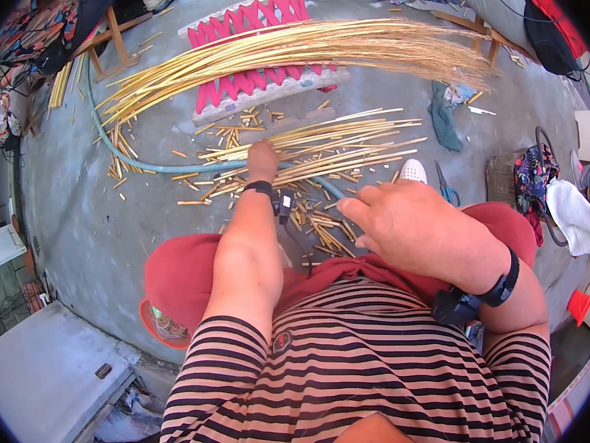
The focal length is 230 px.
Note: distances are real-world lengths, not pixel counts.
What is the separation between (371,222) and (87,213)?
3.971 ft

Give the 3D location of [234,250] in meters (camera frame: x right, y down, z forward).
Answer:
(-0.082, 0.039, 0.296)

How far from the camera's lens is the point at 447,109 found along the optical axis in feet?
1.714

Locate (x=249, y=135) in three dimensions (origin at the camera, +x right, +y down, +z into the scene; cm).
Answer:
(-13.3, -24.9, 62.0)

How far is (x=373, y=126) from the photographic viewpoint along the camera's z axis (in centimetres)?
58.9

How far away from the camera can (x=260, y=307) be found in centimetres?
24.1

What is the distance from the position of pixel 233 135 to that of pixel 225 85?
0.973 ft

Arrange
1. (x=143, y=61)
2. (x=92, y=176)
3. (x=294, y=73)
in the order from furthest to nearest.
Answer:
1. (x=92, y=176)
2. (x=143, y=61)
3. (x=294, y=73)

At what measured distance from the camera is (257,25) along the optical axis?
0.302 metres

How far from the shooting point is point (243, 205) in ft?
1.233

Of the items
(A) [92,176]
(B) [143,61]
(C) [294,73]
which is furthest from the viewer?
(A) [92,176]

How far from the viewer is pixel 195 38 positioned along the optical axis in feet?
1.024

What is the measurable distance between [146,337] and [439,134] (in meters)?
1.581

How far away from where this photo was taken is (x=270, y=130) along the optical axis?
592 mm

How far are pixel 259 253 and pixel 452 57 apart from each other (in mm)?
454

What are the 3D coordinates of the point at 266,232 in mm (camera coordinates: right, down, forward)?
(-44, 17, 353)

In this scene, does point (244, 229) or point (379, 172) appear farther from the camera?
point (379, 172)

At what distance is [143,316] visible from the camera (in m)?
0.722

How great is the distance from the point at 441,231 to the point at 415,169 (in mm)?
511

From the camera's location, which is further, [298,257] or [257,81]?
[298,257]

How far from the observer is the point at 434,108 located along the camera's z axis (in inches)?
21.56

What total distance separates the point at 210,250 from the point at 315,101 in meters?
0.497
